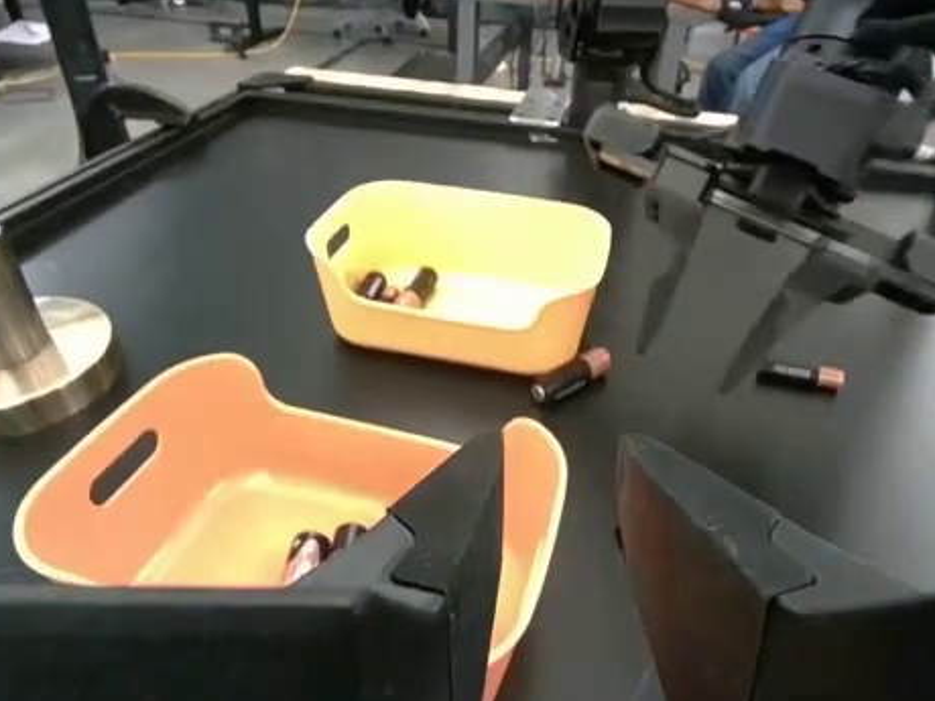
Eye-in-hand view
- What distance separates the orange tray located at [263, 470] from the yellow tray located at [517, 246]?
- About 21.4 cm
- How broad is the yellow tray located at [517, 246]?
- About 15.8 cm
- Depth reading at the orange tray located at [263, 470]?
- About 29.0 cm
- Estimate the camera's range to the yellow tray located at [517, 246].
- About 42.5 cm
